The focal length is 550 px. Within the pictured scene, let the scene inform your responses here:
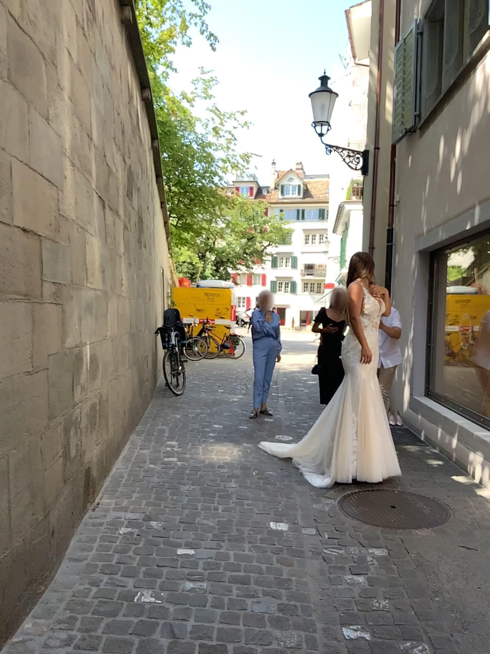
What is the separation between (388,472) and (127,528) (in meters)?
2.01

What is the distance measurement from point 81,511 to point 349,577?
1572 millimetres

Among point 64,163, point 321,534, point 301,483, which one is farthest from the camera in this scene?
point 301,483

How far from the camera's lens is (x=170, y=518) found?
3.30 metres

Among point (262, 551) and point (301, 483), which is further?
point (301, 483)

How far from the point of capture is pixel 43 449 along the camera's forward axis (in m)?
2.50

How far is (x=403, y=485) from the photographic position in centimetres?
412

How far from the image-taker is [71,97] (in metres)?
3.10

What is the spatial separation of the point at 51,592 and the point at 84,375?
128 cm

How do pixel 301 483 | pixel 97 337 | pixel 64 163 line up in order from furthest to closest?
pixel 301 483 > pixel 97 337 > pixel 64 163

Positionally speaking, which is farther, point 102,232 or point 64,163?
point 102,232

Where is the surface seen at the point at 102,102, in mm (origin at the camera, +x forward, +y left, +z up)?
(4098, 1076, 1664)

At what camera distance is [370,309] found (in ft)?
13.7

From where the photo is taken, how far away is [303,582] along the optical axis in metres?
2.65

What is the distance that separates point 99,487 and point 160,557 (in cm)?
103

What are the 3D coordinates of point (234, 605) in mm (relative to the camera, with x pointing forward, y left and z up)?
(2416, 50, -1234)

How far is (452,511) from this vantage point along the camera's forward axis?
11.8 ft

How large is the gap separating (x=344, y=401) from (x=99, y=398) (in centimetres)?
191

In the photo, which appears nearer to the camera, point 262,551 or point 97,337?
point 262,551

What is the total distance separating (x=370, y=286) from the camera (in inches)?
166

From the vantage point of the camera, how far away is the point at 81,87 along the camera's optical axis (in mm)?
3365

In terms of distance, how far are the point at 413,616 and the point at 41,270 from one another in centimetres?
224

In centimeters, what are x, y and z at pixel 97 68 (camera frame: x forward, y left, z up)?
(394, 107, 184)
